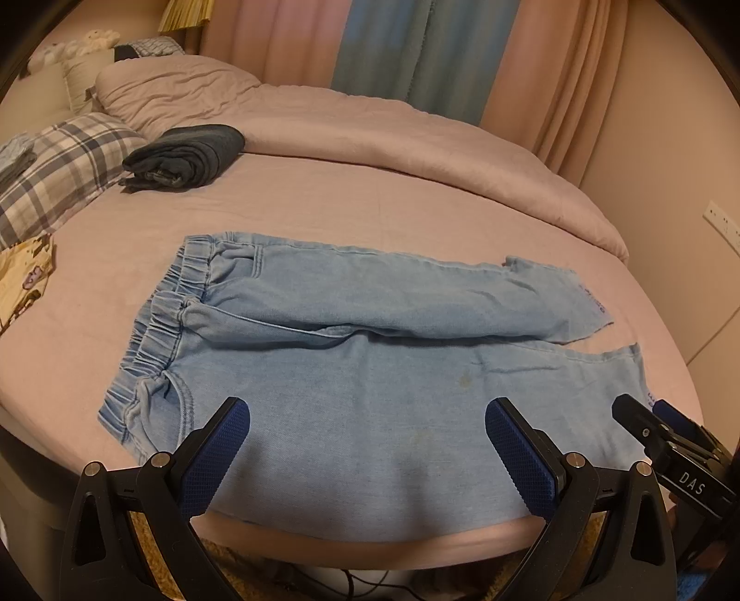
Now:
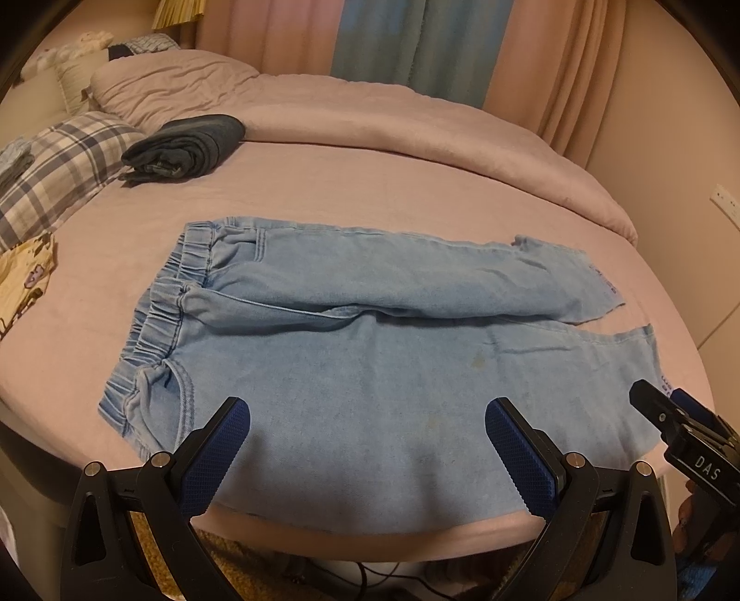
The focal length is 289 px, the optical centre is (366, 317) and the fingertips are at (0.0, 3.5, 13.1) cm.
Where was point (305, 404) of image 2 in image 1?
[300, 417]
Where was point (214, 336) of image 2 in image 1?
[212, 350]
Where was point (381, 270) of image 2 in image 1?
[374, 290]
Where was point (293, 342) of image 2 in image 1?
[288, 358]
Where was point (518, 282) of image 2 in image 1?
[506, 303]
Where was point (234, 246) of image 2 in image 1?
[232, 261]
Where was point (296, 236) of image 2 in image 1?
[292, 254]
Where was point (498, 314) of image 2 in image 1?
[486, 335]
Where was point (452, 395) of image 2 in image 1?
[440, 412]
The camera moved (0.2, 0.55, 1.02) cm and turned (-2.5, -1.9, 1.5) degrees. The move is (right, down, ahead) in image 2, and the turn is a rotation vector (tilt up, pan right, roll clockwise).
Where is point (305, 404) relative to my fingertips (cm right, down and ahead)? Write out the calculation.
Same point in image 1: (300, 417)
Lens distortion: small
With the camera's turn undone = (300, 417) rotated by (2.5, 1.9, -1.5) degrees = (313, 404)
Shift in x = 313 - 305 = 8 px, too small to triangulate
Depth ≈ 17.9 cm
Right of the camera ≈ -4.0 cm
Down from the camera ≈ 5.7 cm
From the fingertips = (right, down, depth) - fingertips = (-4.0, 5.7, 17.9) - (0.0, 3.5, 13.1) = (-4.0, 2.2, 4.8) cm
Between the fingers? no
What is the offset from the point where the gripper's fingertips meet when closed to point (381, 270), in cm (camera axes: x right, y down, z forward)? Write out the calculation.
Same point in image 1: (374, 290)
Lens distortion: small
With the camera's turn undone = (374, 290) rotated by (2.5, 1.9, -1.5) degrees = (383, 277)
Shift in y = 277 - 270 = 7 px, too small to triangulate
Depth ≈ 25.2 cm
Right of the camera = (x - centre x) × depth / focal length = (381 - 366) × 25.2 / 289 = 1.3 cm
Down from the camera = (y - centre y) × depth / focal length = (270 - 317) × 25.2 / 289 = -4.1 cm
From the fingertips = (right, down, depth) - fingertips = (1.3, -4.1, 25.2) - (0.0, 3.5, 13.1) = (1.3, -7.6, 12.1) cm
Between the fingers? no
